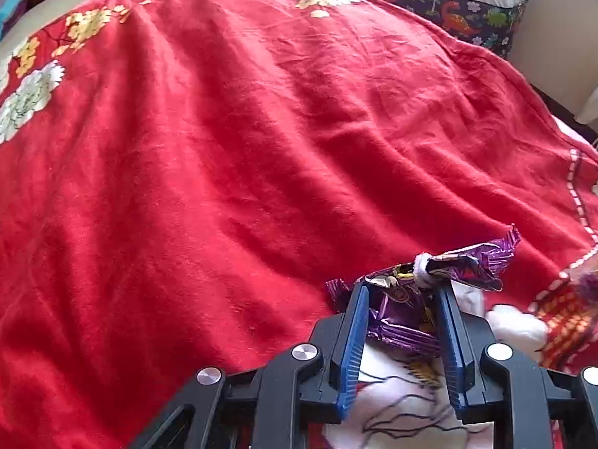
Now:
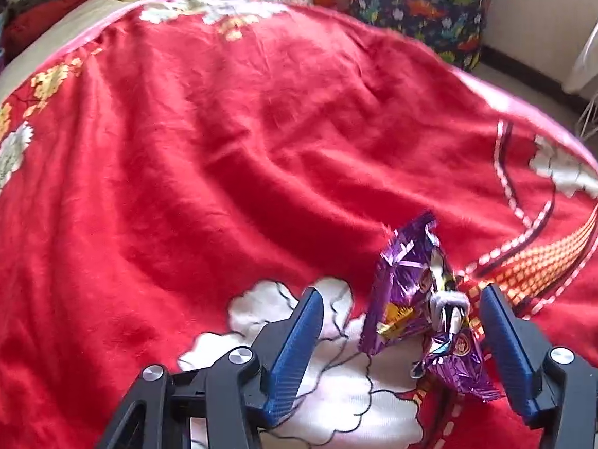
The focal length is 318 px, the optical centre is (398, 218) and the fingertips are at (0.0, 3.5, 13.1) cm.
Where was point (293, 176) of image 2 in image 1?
[419, 168]
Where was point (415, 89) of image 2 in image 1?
[509, 105]
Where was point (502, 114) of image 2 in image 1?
[574, 141]
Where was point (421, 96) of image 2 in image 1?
[514, 112]
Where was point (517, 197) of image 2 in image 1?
[587, 216]
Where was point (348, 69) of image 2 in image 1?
[448, 73]
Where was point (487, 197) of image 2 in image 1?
[565, 213]
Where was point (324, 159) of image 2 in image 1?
[441, 157]
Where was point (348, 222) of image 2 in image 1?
[486, 221]
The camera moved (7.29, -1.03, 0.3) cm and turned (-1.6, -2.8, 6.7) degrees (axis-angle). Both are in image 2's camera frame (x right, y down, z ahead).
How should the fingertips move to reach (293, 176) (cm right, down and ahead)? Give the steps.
Match in image 1: (419, 168)
Lens distortion: small
Corrected for the turn = (419, 168) rotated by (1.6, 2.8, -6.7) degrees = (428, 156)
Disparity in x = 428 − 293 = 135 px
Pixels from centre = 428 − 398 = 30 px
Depth = (focal length × move right − pixels from centre × move ahead) ÷ disparity = (318 × 7.29 − 30 × 0.3) ÷ 135 = (2318.22 − 9) ÷ 135 = 2309.22 ÷ 135 = 17.1 cm
Right of the camera ≈ -5.9 cm
Down from the camera ≈ -2.3 cm
From the fingertips = (right, down, depth) − fingertips = (-5.9, -2.3, 17.1) − (0.0, 3.5, 13.1) = (-5.9, -5.8, 4.0) cm
If I closed now, would that point be between the fingertips? no
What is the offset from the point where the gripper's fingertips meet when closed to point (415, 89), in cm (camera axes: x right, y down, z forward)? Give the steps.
Match in image 1: (509, 105)
Lens distortion: too large to triangulate
Estimated depth ≈ 21.3 cm
Right of the camera ≈ 1.2 cm
Down from the camera ≈ -9.1 cm
From the fingertips = (right, down, depth) − fingertips = (1.2, -9.1, 21.3) − (0.0, 3.5, 13.1) = (1.2, -12.6, 8.2) cm
If I closed now, would that point be between the fingertips? no
